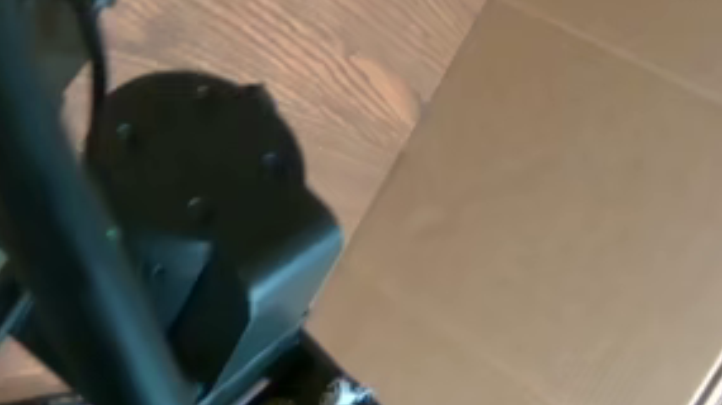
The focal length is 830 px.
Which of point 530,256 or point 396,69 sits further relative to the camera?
point 530,256

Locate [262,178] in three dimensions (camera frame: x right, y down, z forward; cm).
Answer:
(-2.6, -0.7, 21.5)

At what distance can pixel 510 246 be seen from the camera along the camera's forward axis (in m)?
0.979

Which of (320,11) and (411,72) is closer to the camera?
(320,11)

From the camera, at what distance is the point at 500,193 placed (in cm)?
98.8

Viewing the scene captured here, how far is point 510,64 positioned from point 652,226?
9.74 inches

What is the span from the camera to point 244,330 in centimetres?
21.4

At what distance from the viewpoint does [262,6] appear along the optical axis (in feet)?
2.059

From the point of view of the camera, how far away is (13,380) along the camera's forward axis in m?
0.618

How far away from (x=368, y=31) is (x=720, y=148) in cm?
41.0

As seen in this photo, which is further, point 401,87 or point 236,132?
point 401,87

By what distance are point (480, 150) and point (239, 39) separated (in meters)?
0.446

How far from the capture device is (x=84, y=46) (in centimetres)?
26.9

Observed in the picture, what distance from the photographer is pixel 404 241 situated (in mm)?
1028

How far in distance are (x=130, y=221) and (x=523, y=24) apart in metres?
0.861

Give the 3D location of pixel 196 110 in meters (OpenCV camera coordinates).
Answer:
(-0.044, -0.025, 0.219)

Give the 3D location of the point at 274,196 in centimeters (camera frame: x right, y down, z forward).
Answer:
(-2.3, -0.2, 21.4)

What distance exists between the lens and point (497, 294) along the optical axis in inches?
38.68

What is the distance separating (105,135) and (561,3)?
0.857 m

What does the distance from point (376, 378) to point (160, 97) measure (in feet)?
2.795

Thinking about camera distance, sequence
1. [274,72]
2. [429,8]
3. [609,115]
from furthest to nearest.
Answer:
[609,115] → [429,8] → [274,72]

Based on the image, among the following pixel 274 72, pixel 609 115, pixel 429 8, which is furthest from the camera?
pixel 609 115

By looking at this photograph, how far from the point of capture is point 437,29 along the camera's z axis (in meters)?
0.930
